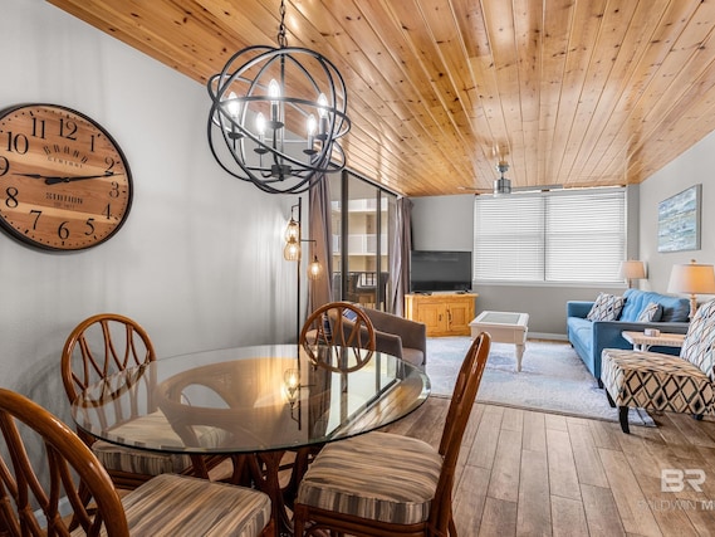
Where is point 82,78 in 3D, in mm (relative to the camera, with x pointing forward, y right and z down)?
(2027, -1352, -933)

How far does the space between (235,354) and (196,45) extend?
5.56 feet

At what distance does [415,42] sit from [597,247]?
554 centimetres

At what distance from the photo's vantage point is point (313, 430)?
1233 mm

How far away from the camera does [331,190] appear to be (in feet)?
15.5

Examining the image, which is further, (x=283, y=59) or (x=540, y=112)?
(x=540, y=112)

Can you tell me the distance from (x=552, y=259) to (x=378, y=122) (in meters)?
4.55

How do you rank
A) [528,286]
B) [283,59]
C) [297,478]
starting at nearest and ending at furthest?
[283,59] → [297,478] → [528,286]

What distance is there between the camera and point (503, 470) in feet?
7.77

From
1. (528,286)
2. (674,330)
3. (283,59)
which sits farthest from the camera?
(528,286)

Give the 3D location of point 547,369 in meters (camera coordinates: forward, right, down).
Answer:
(4.61, 2.15, 1.14)

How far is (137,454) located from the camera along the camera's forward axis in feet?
4.97

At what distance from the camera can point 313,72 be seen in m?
2.52

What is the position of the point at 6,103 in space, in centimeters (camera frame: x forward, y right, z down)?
(175, -148, -70)

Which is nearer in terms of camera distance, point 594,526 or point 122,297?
point 594,526

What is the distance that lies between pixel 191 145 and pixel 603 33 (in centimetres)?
243

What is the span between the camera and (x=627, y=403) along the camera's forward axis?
2790 mm

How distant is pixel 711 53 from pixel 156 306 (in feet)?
11.4

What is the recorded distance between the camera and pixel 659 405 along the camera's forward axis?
2.71m

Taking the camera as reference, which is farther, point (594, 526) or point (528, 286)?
point (528, 286)

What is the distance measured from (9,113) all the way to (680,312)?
16.2 ft

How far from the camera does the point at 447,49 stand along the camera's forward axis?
2.23 metres

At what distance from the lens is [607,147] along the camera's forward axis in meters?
4.16
